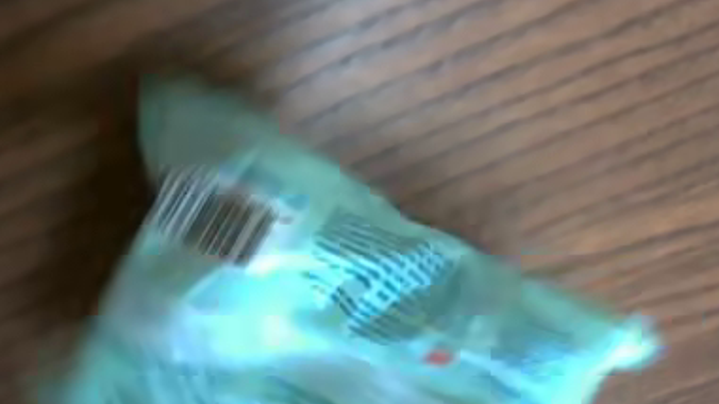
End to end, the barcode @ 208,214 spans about 0.023 meters.
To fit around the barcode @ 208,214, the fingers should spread 0.014 meters.
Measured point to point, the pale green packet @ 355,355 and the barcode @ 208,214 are 0.043 meters apart.
